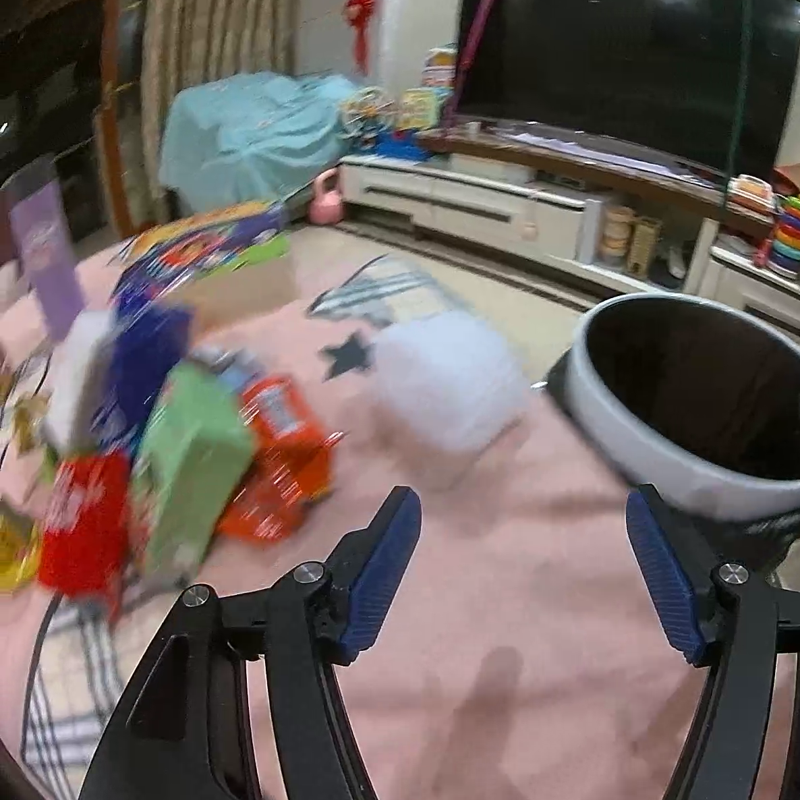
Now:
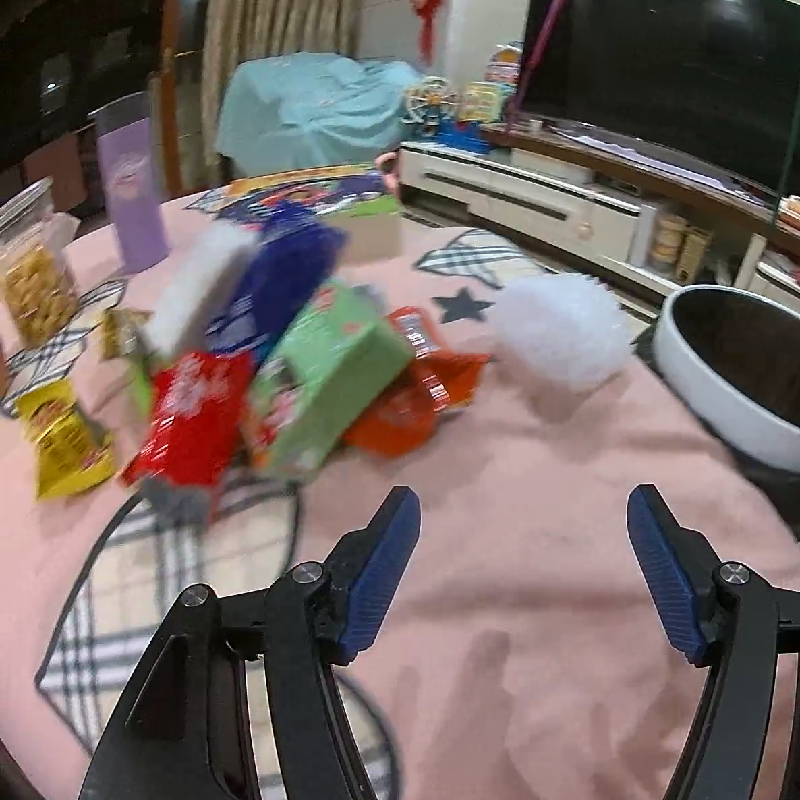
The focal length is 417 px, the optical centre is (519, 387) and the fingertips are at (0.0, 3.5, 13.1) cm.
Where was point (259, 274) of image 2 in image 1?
[118, 367]
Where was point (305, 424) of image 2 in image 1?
[166, 528]
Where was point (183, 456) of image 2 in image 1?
[72, 565]
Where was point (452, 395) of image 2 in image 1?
[306, 484]
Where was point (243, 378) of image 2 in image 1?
[120, 476]
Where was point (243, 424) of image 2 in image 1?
[127, 522]
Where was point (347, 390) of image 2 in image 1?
[200, 489]
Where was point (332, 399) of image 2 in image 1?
[186, 500]
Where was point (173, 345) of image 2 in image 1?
[68, 439]
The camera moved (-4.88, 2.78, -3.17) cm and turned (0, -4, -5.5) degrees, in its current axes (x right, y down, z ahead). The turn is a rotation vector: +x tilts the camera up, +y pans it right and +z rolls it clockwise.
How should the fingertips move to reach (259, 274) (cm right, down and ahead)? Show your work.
In image 1: (118, 367)
Lens distortion: too large to triangulate
Depth by eye ≈ 16.5 cm
Right of the camera ≈ -12.4 cm
Down from the camera ≈ -5.3 cm
Offset = (right, down, depth) - fingertips = (-12.4, -5.3, 16.5) - (0.0, 3.5, 13.1) = (-12.4, -8.8, 3.4) cm
Between the fingers? no
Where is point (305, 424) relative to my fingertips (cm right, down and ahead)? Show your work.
In image 1: (166, 528)
Lens distortion: too large to triangulate
Depth by eye ≈ 15.8 cm
Right of the camera ≈ -9.0 cm
Down from the camera ≈ 1.6 cm
Offset = (right, down, depth) - fingertips = (-9.0, 1.6, 15.8) - (0.0, 3.5, 13.1) = (-9.0, -1.9, 2.7) cm
Between the fingers? no
